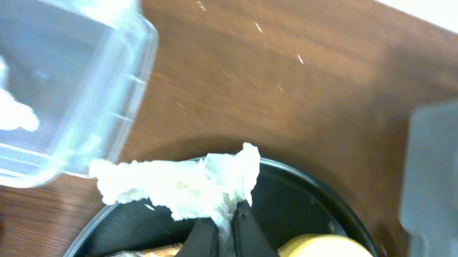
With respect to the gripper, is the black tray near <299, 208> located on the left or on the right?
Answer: right
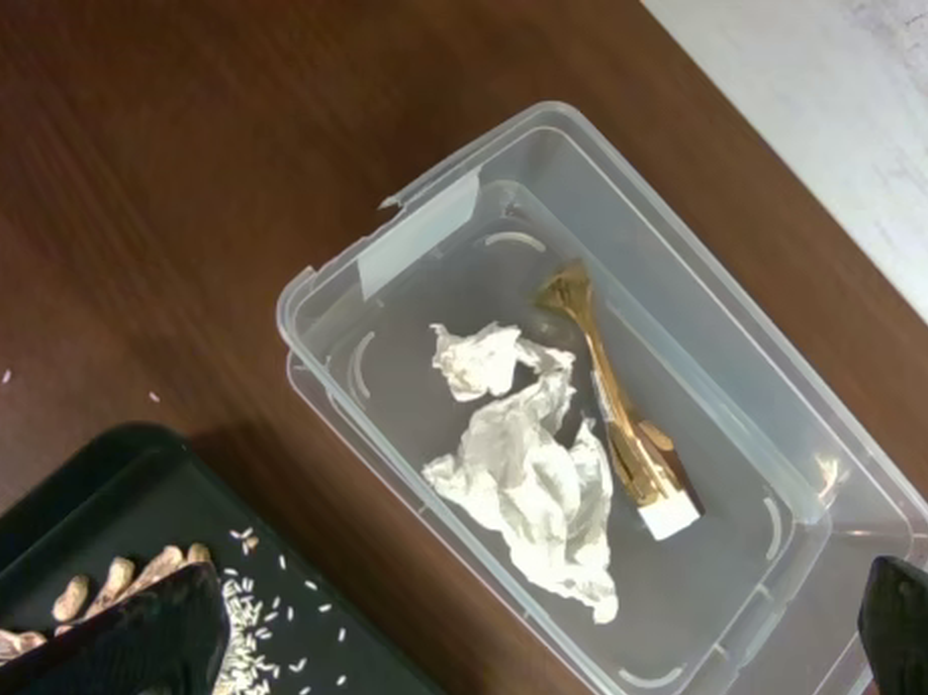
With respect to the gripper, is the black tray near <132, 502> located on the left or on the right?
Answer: left
